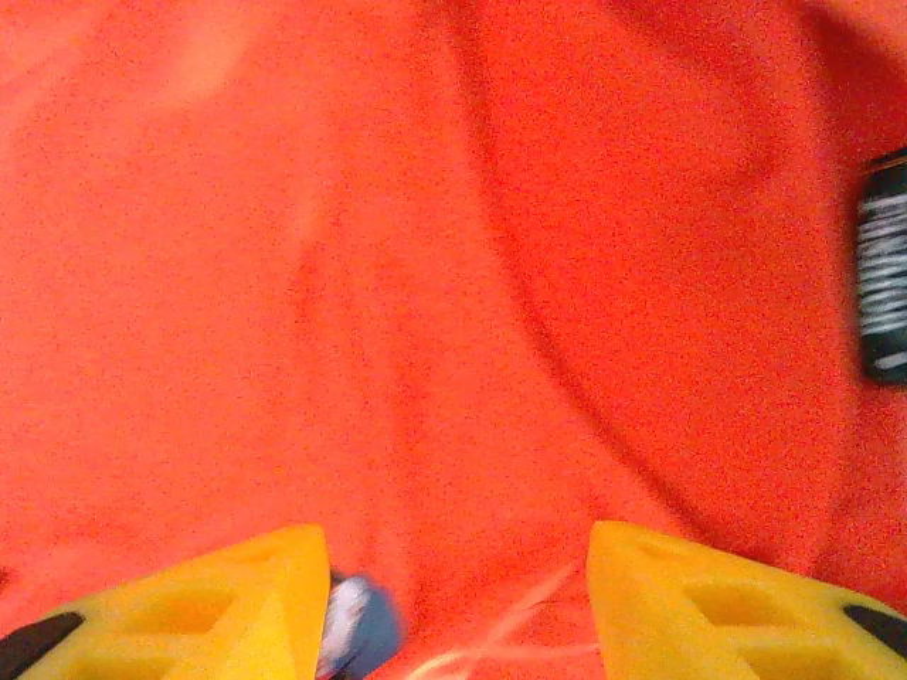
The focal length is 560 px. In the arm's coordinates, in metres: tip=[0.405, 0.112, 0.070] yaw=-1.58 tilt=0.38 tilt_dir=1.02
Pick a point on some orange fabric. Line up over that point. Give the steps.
Orange fabric: at (425, 284)
Spot straight below the gripper: (528, 414)
Gap right in the image ≈ -0.028 m
Gap up in the image ≈ 0.034 m
Image right, in the arm's axes = (cos(yaw), sin(yaw)) = (cos(-1.58), sin(-1.58)) = (-0.009, -1.000)
Image up, in the arm's axes = (-sin(yaw), cos(yaw)) = (1.000, -0.009)
Move = gap right × image right + gap up × image up = -0.028 × (-0.009, -1.000) + 0.034 × (1.000, -0.009) = (0.034, 0.028) m
Goal = tip + move = (0.405, 0.112) + (0.034, 0.028) = (0.439, 0.140) m
Distance to move = √(0.034² + 0.028²) = 0.044 m
Lined up to begin with (within 0.02 m)? 0.044 ≥ 0.02, so no
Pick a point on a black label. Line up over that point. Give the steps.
Black label: at (886, 284)
Spot straight below the gripper: (528, 414)
Gap right in the image ≈ 0.074 m
Gap up in the image ≈ 0.040 m
Image right, in the arm's axes = (cos(yaw), sin(yaw)) = (cos(-1.58), sin(-1.58)) = (-0.009, -1.000)
Image up, in the arm's axes = (-sin(yaw), cos(yaw)) = (1.000, -0.009)
Move = gap right × image right + gap up × image up = 0.074 × (-0.009, -1.000) + 0.040 × (1.000, -0.009) = (0.039, -0.074) m
Goal = tip + move = (0.405, 0.112) + (0.039, -0.074) = (0.444, 0.038) m
Distance to move = √(0.039² + (-0.074)²) = 0.084 m
Lined up to begin with (within 0.02 m)? 0.084 ≥ 0.02, so no
